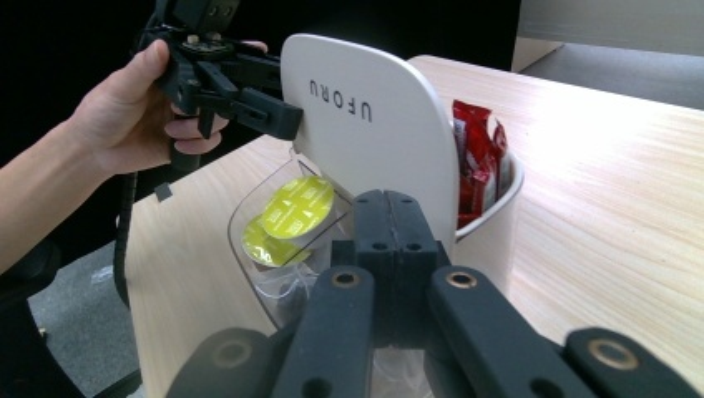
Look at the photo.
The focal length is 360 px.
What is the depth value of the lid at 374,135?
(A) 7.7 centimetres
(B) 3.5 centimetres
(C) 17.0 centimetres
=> (C) 17.0 centimetres
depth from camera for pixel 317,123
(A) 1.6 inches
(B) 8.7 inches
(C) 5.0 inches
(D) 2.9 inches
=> (B) 8.7 inches
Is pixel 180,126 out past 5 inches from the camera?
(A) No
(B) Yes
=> (B) Yes
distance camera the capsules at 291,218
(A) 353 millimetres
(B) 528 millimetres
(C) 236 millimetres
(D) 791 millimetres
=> (C) 236 millimetres
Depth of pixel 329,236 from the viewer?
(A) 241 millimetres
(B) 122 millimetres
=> (A) 241 millimetres
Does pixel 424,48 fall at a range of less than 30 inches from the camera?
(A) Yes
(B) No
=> (B) No
